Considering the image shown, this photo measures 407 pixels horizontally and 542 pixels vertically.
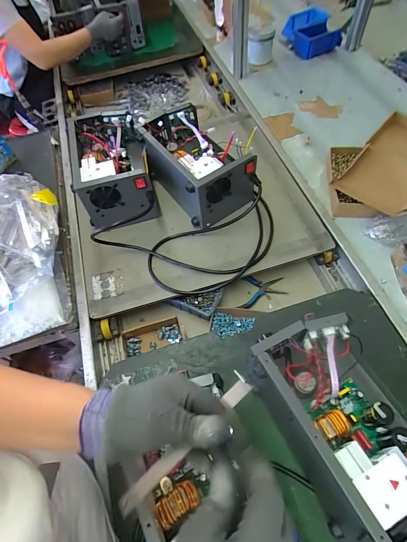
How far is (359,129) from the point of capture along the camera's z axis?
39.95 inches

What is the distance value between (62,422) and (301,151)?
0.94 metres

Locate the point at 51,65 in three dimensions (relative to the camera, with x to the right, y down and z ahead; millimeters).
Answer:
(-528, -714, 1066)

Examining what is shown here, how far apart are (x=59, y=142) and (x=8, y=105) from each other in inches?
18.66

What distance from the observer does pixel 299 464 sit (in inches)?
19.95

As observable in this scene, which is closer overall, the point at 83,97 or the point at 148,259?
the point at 148,259

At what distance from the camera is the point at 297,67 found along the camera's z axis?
3.672 ft

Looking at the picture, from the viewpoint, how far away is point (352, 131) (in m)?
1.02

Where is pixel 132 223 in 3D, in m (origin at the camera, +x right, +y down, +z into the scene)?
(-0.189, -0.125, 0.817)

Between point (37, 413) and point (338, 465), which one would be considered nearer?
point (37, 413)

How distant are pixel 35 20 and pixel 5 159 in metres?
0.52

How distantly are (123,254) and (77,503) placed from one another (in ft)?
1.71

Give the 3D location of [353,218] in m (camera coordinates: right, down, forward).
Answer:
(0.371, -0.131, 0.759)

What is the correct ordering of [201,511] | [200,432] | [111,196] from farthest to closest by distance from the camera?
[111,196] > [200,432] > [201,511]

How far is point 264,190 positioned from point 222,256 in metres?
0.28

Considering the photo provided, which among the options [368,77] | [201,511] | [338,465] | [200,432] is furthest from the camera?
[368,77]

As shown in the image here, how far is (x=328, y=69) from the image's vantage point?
115.0 cm

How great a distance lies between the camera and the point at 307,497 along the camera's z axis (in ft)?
1.59

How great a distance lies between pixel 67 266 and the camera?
2.475ft

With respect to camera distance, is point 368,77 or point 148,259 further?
point 368,77

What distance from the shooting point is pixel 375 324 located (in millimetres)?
622

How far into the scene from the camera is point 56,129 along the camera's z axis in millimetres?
1038

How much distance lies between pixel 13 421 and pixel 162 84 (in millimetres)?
1302
